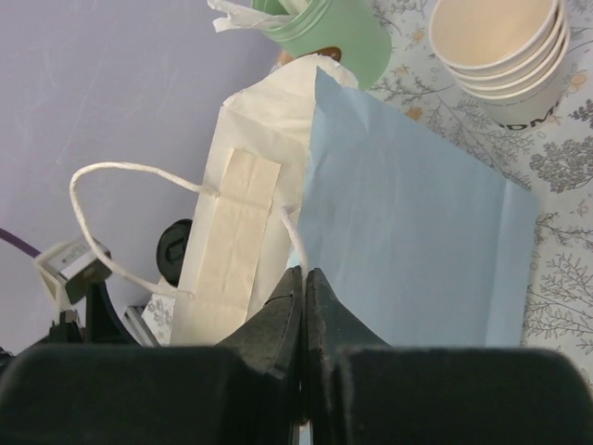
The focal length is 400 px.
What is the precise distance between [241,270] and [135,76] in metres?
0.429

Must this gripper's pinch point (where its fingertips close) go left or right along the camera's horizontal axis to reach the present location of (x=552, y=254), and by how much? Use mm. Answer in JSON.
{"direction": "right", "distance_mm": 237}

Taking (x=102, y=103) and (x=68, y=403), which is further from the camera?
(x=102, y=103)

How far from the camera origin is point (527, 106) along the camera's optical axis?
1.105 ft

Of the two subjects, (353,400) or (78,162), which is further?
(78,162)

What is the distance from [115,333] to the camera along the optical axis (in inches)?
9.99

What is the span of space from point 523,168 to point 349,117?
28.6cm

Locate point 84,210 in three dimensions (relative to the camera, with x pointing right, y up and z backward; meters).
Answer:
(-0.325, 0.018, -0.623)

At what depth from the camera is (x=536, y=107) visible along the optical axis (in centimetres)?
34.3

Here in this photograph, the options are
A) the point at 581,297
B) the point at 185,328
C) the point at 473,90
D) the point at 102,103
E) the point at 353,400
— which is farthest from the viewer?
the point at 102,103

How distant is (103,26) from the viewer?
20.42 inches

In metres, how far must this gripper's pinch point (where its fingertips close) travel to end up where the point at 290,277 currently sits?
0.020

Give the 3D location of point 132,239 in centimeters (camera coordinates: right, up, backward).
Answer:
(-28.3, -3.0, -70.1)

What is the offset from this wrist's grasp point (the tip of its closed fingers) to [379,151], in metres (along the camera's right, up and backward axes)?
(0.040, 0.057, -0.058)

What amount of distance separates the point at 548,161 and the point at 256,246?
12.01 inches

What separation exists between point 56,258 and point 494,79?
35.1cm

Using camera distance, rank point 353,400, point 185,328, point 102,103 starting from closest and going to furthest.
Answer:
point 353,400 → point 185,328 → point 102,103

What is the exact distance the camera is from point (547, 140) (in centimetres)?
38.9

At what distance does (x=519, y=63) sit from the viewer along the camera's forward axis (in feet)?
0.920

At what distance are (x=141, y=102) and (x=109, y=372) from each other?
2.074 ft

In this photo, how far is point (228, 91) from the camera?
675mm

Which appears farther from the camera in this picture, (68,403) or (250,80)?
(250,80)

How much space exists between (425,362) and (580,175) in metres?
0.423

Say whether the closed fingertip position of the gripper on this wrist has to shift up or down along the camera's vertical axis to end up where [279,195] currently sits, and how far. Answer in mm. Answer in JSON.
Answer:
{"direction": "up", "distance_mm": 39}

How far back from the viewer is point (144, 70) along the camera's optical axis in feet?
1.892

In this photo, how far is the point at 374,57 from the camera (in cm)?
50.2

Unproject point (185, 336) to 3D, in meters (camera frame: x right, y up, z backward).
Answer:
(-0.074, -0.076, -0.268)
